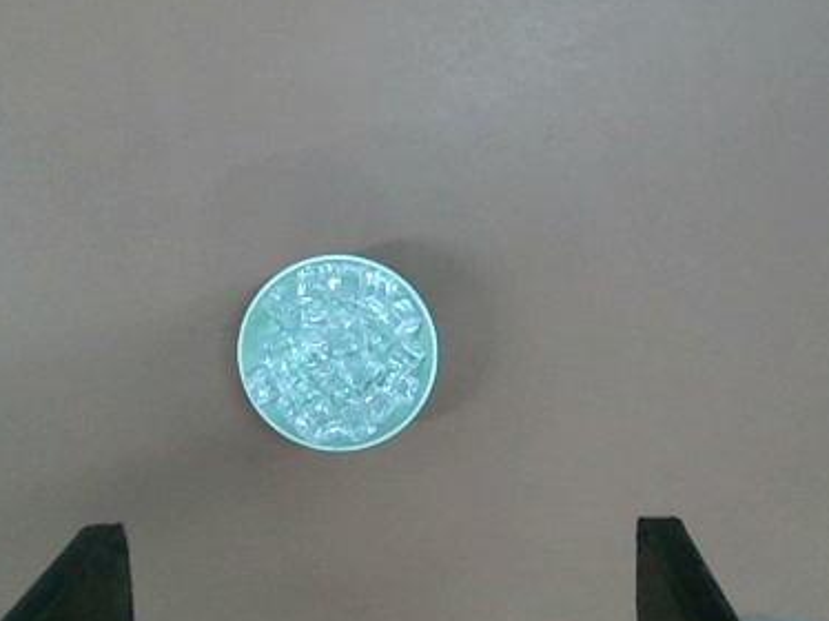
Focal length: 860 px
The gap between the jaw tips and the small green bowl at column 335, row 351 is about 0.44 m.
